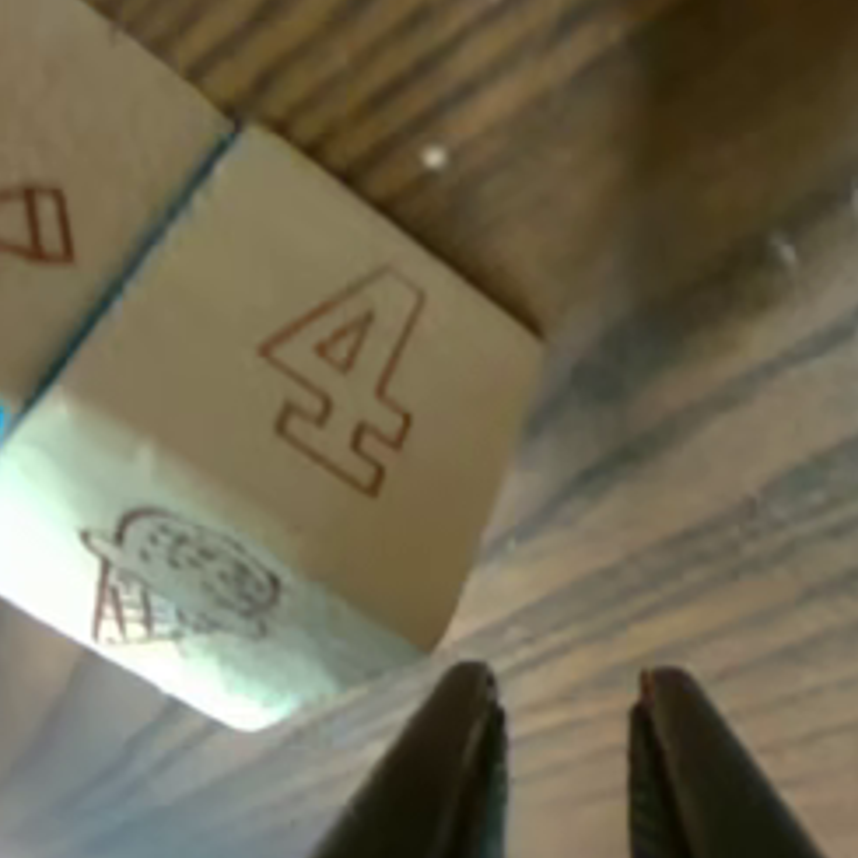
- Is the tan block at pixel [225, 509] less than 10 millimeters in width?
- Nope
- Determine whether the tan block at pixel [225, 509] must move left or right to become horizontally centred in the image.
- Right
